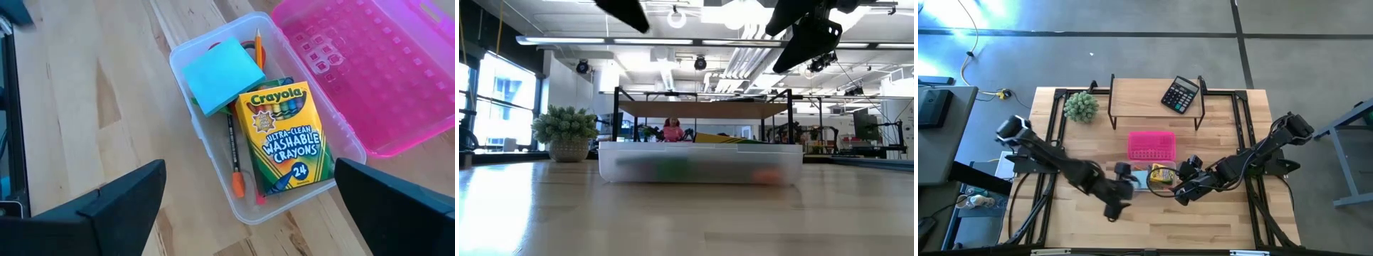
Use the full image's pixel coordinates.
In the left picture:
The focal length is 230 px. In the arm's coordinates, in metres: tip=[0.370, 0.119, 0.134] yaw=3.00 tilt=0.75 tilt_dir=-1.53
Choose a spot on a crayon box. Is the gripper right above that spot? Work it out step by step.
Crayon box: pixel (287, 139)
Going straight down, the gripper lands at: (263, 192)
Gap right in the picture ≈ 0.025 m
Gap up in the picture ≈ 0.047 m
Picture right, in the arm's axes = (cos(yaw), sin(yaw)) = (cos(3.00), sin(3.00)) = (-0.990, 0.141)
Picture up, in the arm's axes = (-sin(yaw), cos(yaw)) = (-0.141, -0.990)
Move = gap right × picture right + gap up × picture up = 0.025 × (-0.990, 0.141) + 0.047 × (-0.141, -0.990) = (-0.031, -0.043) m
Target = tip + move = (0.370, 0.119) + (-0.031, -0.043) = (0.339, 0.076) m
Length of the move = √((-0.031)² + (-0.043)²) = 0.053 m
Lined up (within 0.02 m)? 0.053 ≥ 0.02, so no
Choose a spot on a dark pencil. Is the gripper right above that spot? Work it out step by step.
Dark pencil: pixel (232, 153)
Going straight down, the gripper lands at: (263, 192)
Gap right in the picture ≈ -0.033 m
Gap up in the picture ≈ 0.046 m
Picture right, in the arm's axes = (cos(yaw), sin(yaw)) = (cos(3.00), sin(3.00)) = (-0.990, 0.141)
Picture up, in the arm's axes = (-sin(yaw), cos(yaw)) = (-0.141, -0.990)
Move = gap right × picture right + gap up × picture up = -0.033 × (-0.990, 0.141) + 0.046 × (-0.141, -0.990) = (0.026, -0.050) m
Target = tip + move = (0.370, 0.119) + (0.026, -0.050) = (0.396, 0.069) m
Length of the move = √(0.026² + (-0.050)²) = 0.056 m
Lined up (within 0.02 m)? 0.056 ≥ 0.02, so no
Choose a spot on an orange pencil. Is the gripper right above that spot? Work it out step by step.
Orange pencil: pixel (259, 46)
Going straight down, the gripper lands at: (263, 192)
Gap right in the picture ≈ 0.004 m
Gap up in the picture ≈ 0.166 m
Picture right, in the arm's axes = (cos(yaw), sin(yaw)) = (cos(3.00), sin(3.00)) = (-0.990, 0.141)
Picture up, in the arm's axes = (-sin(yaw), cos(yaw)) = (-0.141, -0.990)
Move = gap right × picture right + gap up × picture up = 0.004 × (-0.990, 0.141) + 0.166 × (-0.141, -0.990) = (-0.027, -0.164) m
Target = tip + move = (0.370, 0.119) + (-0.027, -0.164) = (0.343, -0.045) m
Length of the move = √((-0.027)² + (-0.164)²) = 0.166 m
Lined up (within 0.02 m)? 0.166 ≥ 0.02, so no
